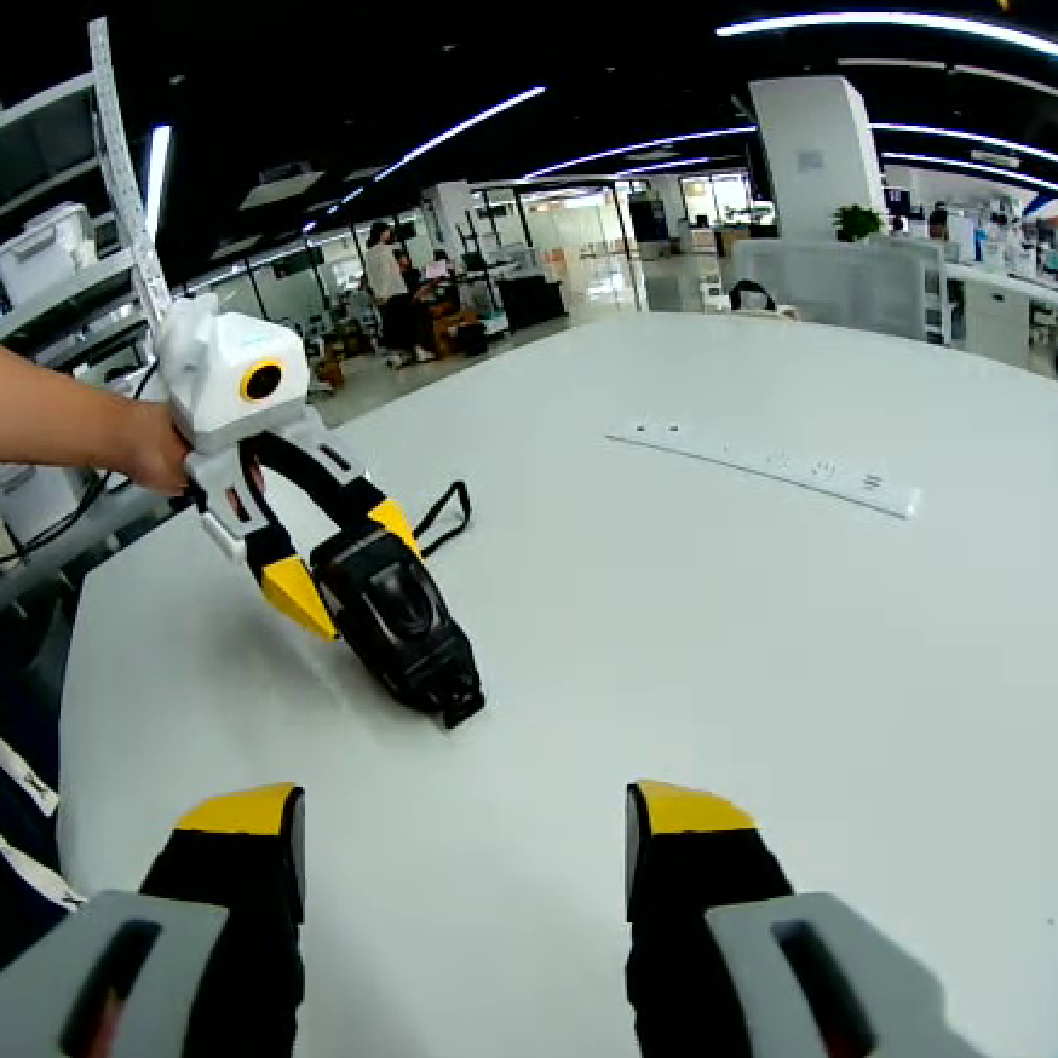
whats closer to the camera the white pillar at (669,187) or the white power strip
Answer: The white power strip is nearer.
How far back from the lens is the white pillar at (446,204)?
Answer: I'd estimate 4868 mm.
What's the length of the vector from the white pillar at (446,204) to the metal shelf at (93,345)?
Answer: ~4641 mm
